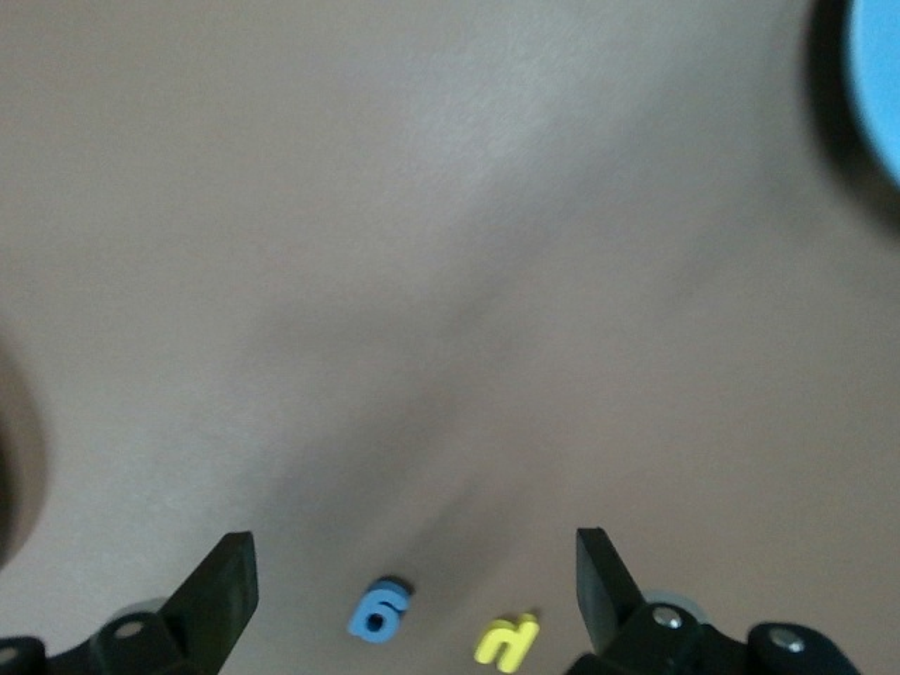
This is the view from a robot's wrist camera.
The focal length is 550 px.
1. How far is it, along the gripper's heading, from the fingertips to the yellow letter near (506,640)? Use centimeters. No need to be exact. Just the number.
11
2. In the gripper's frame, what is the left/right and up/down move toward the yellow letter near (506,640)? Use centimeters. No need to be exact.
4 to the right; 12 down
